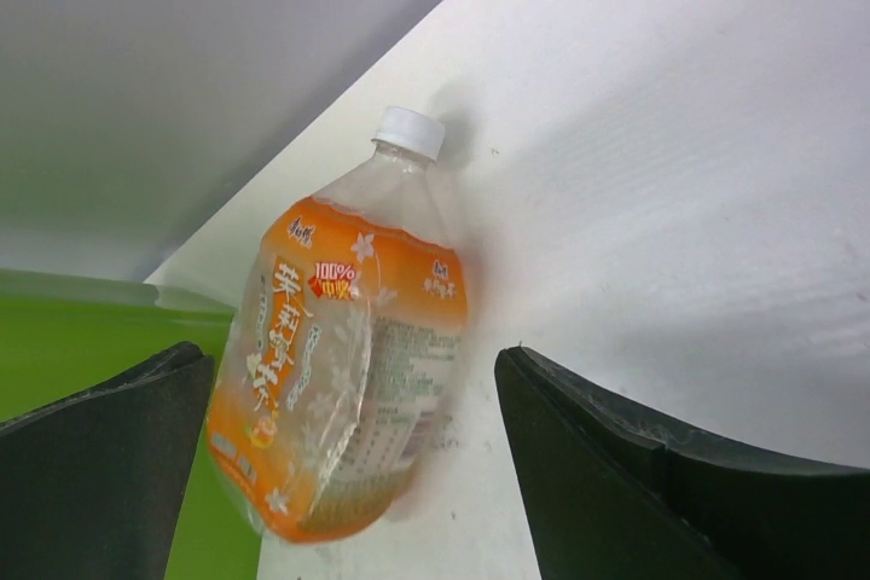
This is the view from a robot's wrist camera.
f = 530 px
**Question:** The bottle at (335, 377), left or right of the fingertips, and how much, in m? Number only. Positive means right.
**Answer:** -0.008

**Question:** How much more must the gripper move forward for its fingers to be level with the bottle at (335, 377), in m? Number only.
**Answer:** 0.027

